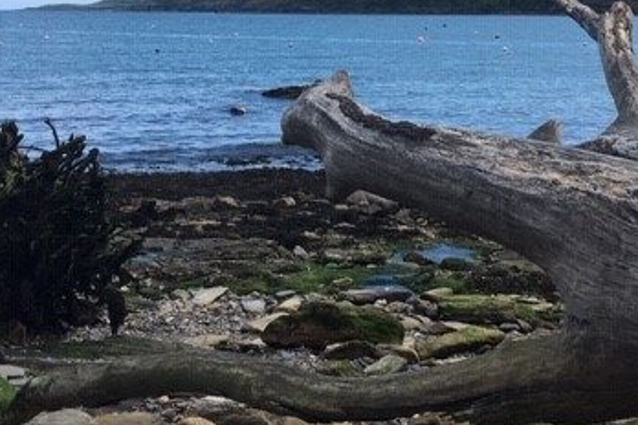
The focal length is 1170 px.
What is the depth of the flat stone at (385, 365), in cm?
757.0
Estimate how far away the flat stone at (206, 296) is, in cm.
1025.0
